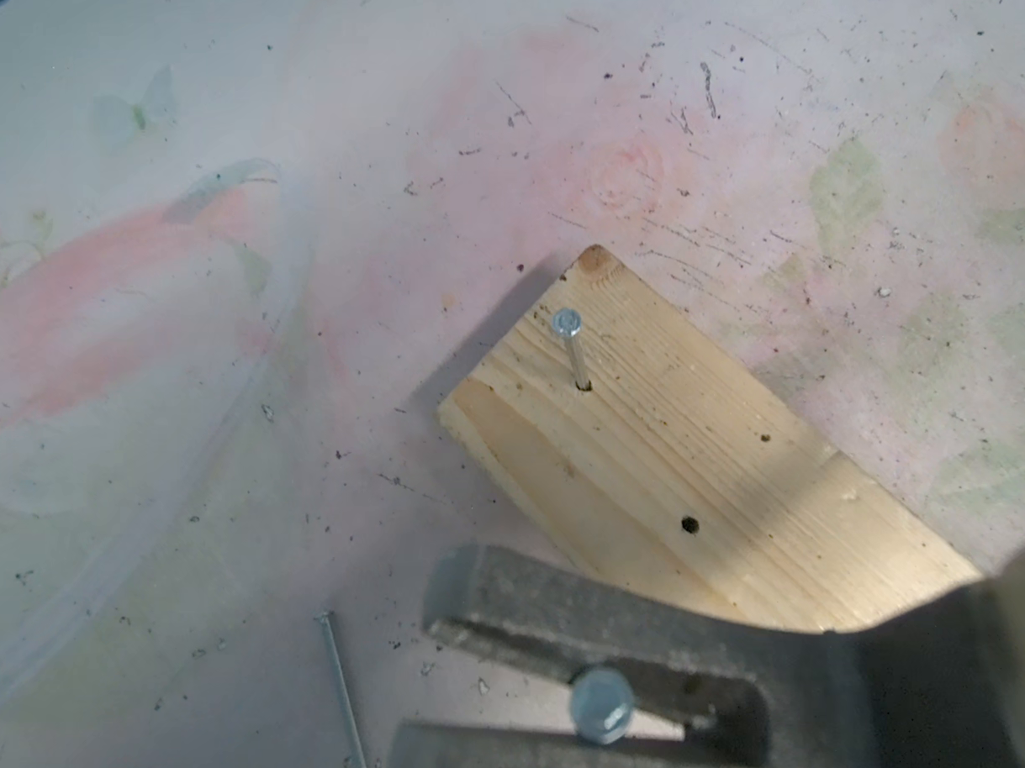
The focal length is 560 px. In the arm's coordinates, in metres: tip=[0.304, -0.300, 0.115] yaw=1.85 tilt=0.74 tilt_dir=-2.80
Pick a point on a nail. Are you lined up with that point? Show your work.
Nail: pixel (569, 323)
Where the gripper would land if lowered vertically: (612, 670)
Error right in the image ≈ -0.012 m
Error up in the image ≈ 0.101 m
Image right, in the arm's axes = (cos(yaw), sin(yaw)) = (cos(1.85), sin(1.85)) = (-0.276, 0.961)
Image up, in the arm's axes = (-sin(yaw), cos(yaw)) = (-0.961, -0.276)
Move = error right × image right + error up × image up = -0.012 × (-0.276, 0.961) + 0.101 × (-0.961, -0.276) = (-0.094, -0.039) m
Target = tip + move = (0.304, -0.300) + (-0.094, -0.039) = (0.210, -0.339) m
Length of the move = √((-0.094)² + (-0.039)²) = 0.102 m
Lined up (within 0.02 m)? 0.102 ≥ 0.02, so no
